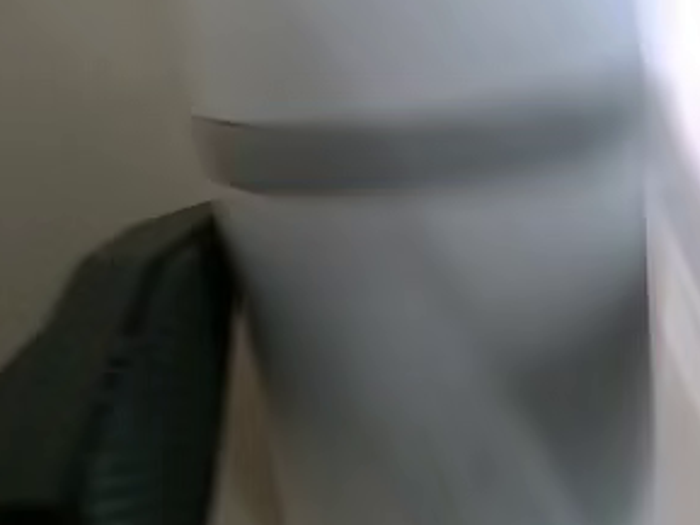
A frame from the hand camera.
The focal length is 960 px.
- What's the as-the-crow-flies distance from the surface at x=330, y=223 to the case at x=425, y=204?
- 0.8 cm
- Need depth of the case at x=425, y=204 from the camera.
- 7.8 cm
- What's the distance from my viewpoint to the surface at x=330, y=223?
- 8.0 cm
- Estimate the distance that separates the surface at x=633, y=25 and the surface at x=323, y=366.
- 4.1 cm
